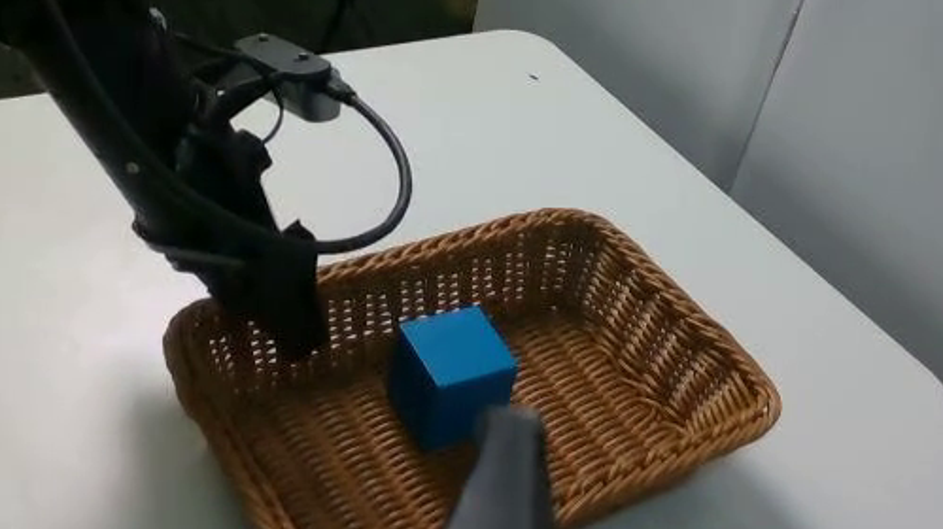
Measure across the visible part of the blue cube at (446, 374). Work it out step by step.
Actual span ~ 7.3 cm
Endpoints: (392, 402), (507, 344)
Span in the image = sqrt((507 - 392)**2 + (402 - 344)**2) = 129 px
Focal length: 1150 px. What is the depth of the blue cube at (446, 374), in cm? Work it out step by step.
Distance = focal length * actual span / span in the image = 1150 * 7.3 / 129 = 65.1 cm
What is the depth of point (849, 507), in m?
0.66
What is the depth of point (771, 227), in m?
0.94
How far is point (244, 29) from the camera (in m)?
2.54
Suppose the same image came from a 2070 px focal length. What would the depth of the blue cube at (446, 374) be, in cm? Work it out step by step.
Distance = focal length * actual span / span in the image = 2070 * 7.3 / 129 = 117.1 cm
